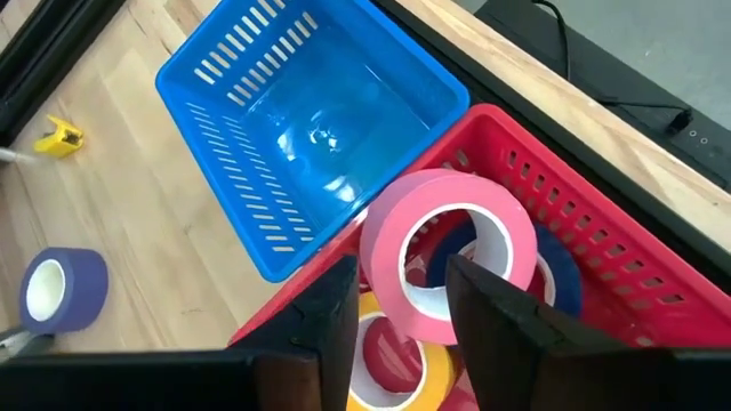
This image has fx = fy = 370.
How wide is the dark blue tape roll seen at (64,287) where the fingers would close on it? Answer: 6.4 cm.
